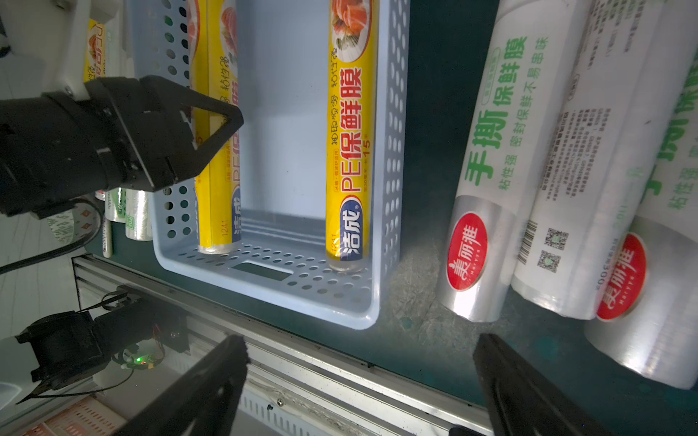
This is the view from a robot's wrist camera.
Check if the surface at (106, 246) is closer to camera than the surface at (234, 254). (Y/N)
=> N.
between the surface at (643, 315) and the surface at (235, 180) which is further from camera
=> surface at (235, 180)
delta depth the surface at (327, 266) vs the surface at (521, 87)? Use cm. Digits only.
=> 9
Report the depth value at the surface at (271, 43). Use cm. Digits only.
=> 26
